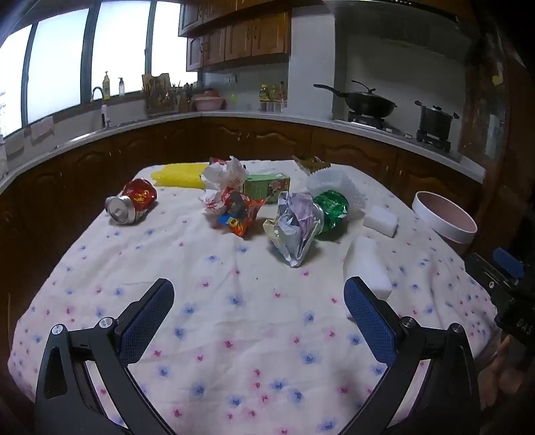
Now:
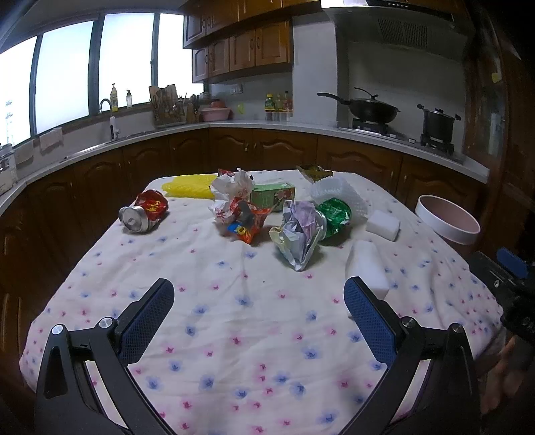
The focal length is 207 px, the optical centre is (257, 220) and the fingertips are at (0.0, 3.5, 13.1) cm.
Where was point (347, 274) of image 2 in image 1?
[346, 271]
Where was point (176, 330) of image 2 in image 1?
[163, 331]
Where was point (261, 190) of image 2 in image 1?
[255, 180]
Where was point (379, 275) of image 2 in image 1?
[382, 275]
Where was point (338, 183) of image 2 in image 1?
[336, 175]
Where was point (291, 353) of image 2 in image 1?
[287, 357]
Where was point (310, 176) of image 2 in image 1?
[306, 167]
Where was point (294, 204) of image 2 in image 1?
[291, 195]
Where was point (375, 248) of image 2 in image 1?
[375, 245]
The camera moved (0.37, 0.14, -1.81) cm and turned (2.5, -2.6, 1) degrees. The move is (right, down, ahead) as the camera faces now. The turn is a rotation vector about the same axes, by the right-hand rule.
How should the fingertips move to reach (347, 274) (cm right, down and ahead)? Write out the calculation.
Same point in image 1: (346, 271)
Lens distortion: small
With the camera's turn undone = (346, 271) rotated by (-2.5, 2.6, -1) degrees = (359, 280)
Shift in x = 359 - 347 = 12 px
Pixels from centre = 359 - 257 = 102 px
Depth = (focal length * move right - pixels from centre * move ahead) / shift = (207 * 0.37 - 102 * (-1.81)) / 12 = (76.59 - (-184.62)) / 12 = 261.21 / 12 = 21.8 cm
Right of the camera: about 10.5 cm
Down from the camera: about 6.3 cm
From the fingertips = (right, down, depth) - fingertips = (10.5, 6.3, 21.8) - (0.0, 3.5, 13.1) = (10.5, 2.8, 8.7) cm
Between the fingers? no
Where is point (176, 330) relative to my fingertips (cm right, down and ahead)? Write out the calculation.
Same point in image 1: (163, 331)
Lens distortion: too large to triangulate
Depth: about 17.0 cm
Right of the camera: about -7.9 cm
Down from the camera: about 10.7 cm
From the fingertips = (right, down, depth) - fingertips = (-7.9, 10.7, 17.0) - (0.0, 3.5, 13.1) = (-7.9, 7.2, 3.9) cm
Between the fingers? no
